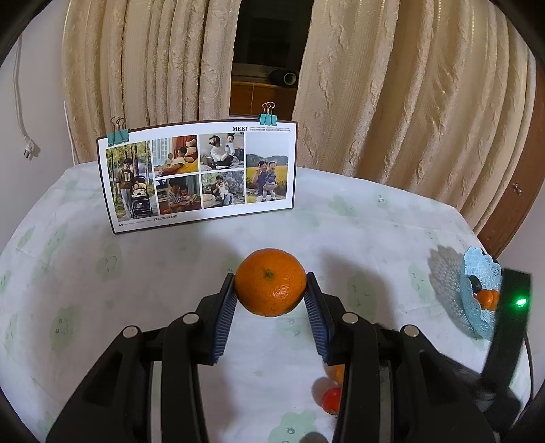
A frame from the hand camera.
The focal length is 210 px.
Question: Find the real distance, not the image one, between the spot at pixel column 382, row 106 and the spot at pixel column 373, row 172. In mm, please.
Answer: around 233 millimetres

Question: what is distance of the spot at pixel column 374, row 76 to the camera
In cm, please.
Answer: around 39.1 centimetres

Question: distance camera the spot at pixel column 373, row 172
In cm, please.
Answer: around 63.7 centimetres

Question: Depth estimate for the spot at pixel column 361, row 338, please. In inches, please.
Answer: around 2.4 inches

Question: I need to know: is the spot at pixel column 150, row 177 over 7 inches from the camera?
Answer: yes

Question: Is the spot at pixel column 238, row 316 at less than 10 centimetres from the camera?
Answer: no

